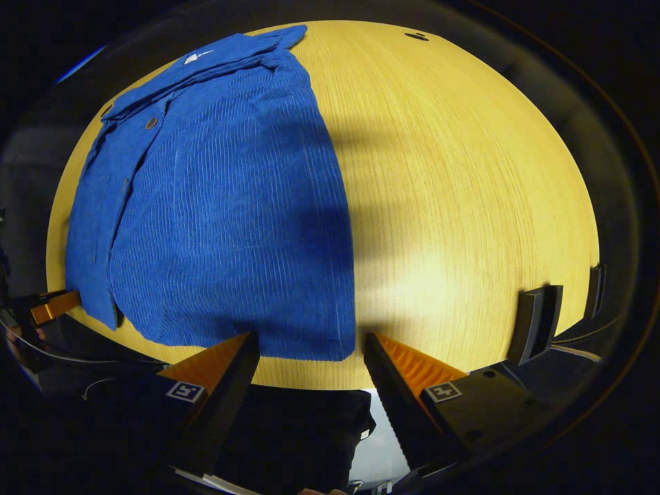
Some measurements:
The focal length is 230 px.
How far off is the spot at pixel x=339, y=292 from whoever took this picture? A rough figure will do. Its depth is about 14 cm.
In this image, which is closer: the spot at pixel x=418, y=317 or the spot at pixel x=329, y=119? It looks like the spot at pixel x=418, y=317 is nearer.
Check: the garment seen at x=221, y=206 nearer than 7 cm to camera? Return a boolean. False
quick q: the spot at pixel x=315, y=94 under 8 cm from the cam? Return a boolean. False
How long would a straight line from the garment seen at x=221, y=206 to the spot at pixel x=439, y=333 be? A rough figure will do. The distance is about 19 cm.
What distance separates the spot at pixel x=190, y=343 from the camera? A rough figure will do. About 14 cm.
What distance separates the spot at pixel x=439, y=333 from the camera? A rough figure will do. The spot at pixel x=439, y=333 sits about 13 cm away.
